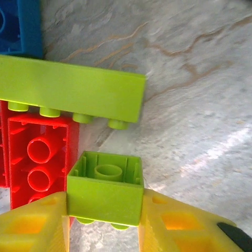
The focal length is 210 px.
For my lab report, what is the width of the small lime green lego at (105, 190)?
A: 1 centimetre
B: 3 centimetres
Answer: B
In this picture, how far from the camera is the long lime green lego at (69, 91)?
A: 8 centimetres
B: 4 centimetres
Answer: A
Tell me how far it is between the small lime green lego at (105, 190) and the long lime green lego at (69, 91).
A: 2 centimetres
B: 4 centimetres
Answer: B
